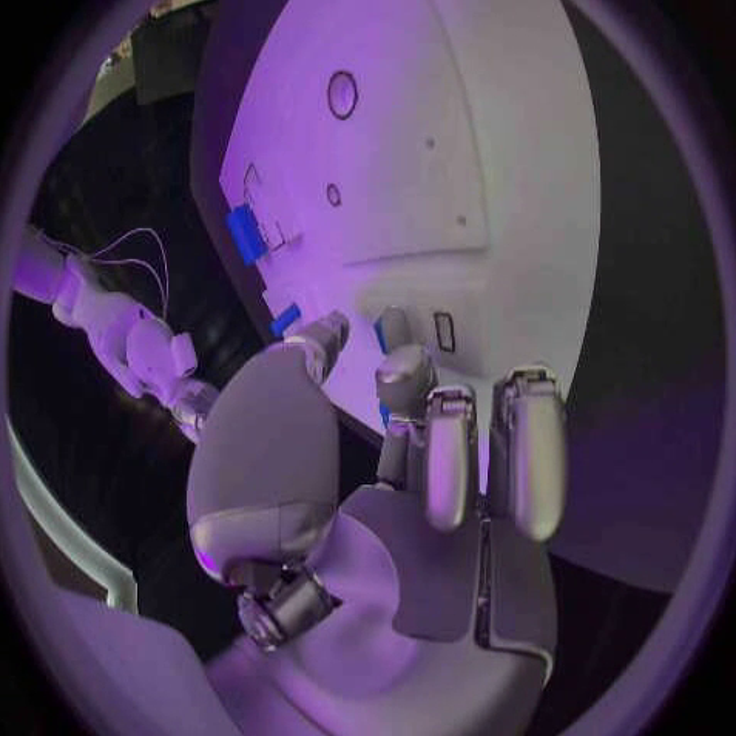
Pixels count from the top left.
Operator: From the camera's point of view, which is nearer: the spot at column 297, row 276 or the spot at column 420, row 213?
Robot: The spot at column 420, row 213.
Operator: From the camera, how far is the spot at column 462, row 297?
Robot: 0.103 meters.
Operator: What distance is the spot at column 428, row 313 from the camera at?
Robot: 0.123 meters.
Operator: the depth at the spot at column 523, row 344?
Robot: 0.093 meters.
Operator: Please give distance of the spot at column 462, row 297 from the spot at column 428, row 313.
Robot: 0.025 meters.
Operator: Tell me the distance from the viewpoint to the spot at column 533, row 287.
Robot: 0.076 meters.
